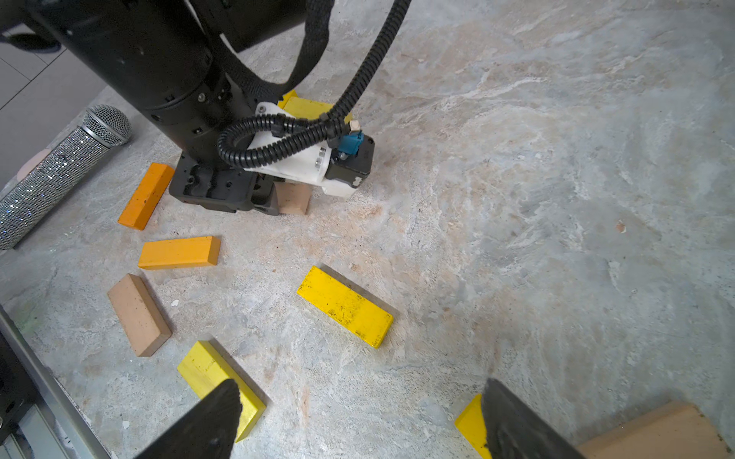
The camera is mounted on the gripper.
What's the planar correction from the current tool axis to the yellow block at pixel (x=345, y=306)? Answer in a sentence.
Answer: To center the yellow block at pixel (x=345, y=306) on the tool axis, the gripper moves 11 millimetres left and 68 millimetres down.
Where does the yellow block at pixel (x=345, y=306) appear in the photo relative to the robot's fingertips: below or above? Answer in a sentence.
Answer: The yellow block at pixel (x=345, y=306) appears above the robot's fingertips in the photo.
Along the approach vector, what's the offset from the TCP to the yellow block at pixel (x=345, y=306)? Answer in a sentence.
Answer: The forward distance from the fingertips along the approach axis to the yellow block at pixel (x=345, y=306) is 125 millimetres.
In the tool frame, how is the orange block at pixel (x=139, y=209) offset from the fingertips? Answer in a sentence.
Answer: In the gripper frame, the offset from the fingertips to the orange block at pixel (x=139, y=209) is 282 millimetres left, 24 millimetres down and 251 millimetres forward.
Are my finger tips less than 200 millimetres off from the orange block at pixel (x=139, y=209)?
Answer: No
